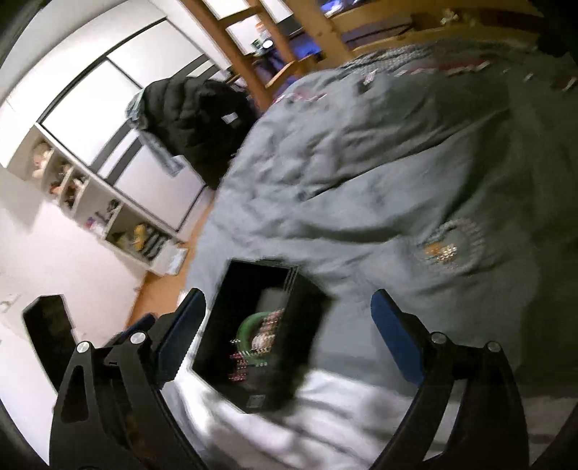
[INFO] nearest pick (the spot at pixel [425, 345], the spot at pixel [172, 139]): The spot at pixel [425, 345]
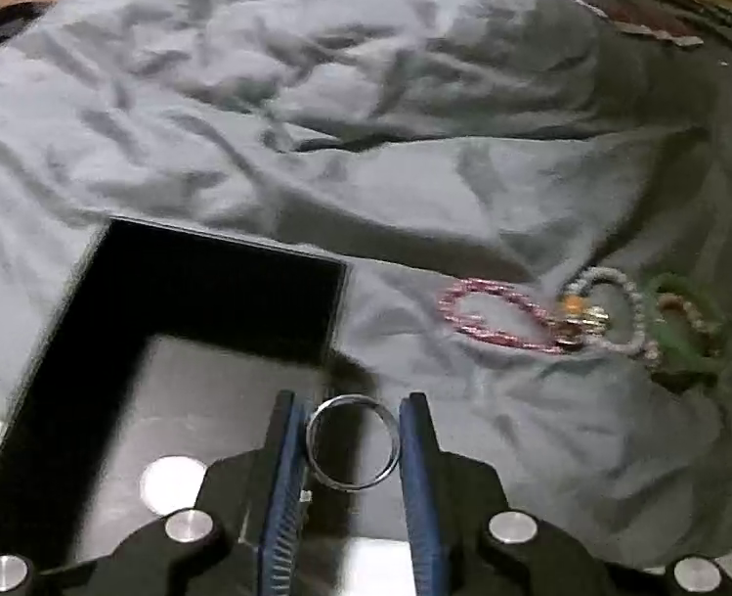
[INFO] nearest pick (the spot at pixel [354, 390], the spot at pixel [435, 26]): The spot at pixel [354, 390]
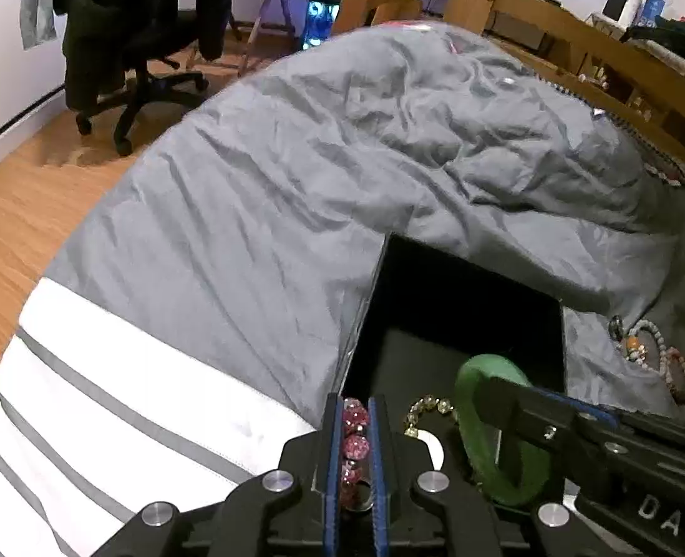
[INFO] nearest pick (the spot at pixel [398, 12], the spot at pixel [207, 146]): The spot at pixel [207, 146]
